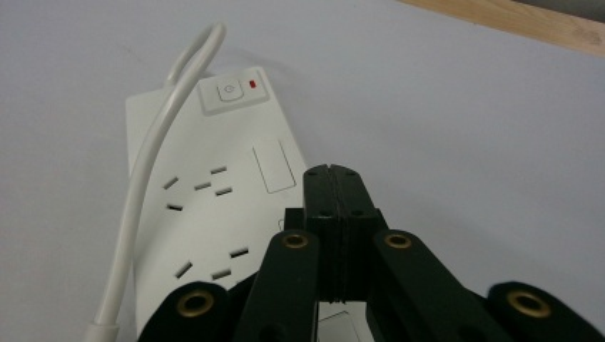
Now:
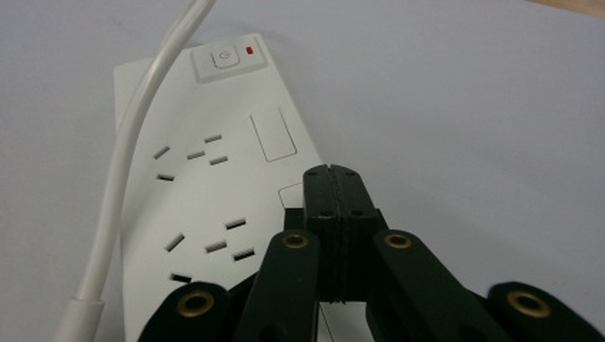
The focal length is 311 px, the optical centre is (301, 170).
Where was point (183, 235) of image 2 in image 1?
[191, 263]
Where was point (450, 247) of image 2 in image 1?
hidden
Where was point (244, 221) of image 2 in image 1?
[247, 250]
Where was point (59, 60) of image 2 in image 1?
[72, 87]
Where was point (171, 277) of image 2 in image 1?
hidden
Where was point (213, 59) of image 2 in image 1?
[218, 92]
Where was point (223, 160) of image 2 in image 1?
[227, 191]
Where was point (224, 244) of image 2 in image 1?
[229, 271]
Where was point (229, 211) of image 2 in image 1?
[233, 240]
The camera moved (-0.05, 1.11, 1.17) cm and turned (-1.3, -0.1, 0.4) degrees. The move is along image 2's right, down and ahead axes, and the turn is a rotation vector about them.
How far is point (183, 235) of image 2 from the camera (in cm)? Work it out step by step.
In image 1: (191, 263)
Lens distortion: small
With the camera's turn undone = (191, 263) rotated by (1.3, 0.1, -0.4) degrees = (193, 256)
Parallax in y = 256 − 235 = 21 px
Pixels from centre = 256 − 170 = 86 px
Depth = (focal length × move down − pixels from centre × move ahead) ÷ parallax = (311 × 1.11 − 86 × 1.17) ÷ 21 = (345.21 − 100.62) ÷ 21 = 244.59 ÷ 21 = 11.6 cm
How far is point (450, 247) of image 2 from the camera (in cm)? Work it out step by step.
In image 1: hidden, so can't triangulate
Estimated depth ≈ 13.8 cm
